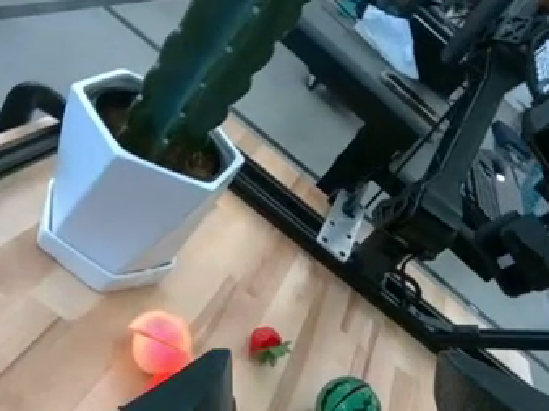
Input: Facing the lens head-on, would the pot at pixel <136, 188> be off to your left or right? Format: JSON
Output: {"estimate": "right"}
Input: Starting from the centre of the picture, which direction leads toward the pot at pixel <136, 188>, left or right? Format: JSON
Output: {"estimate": "left"}
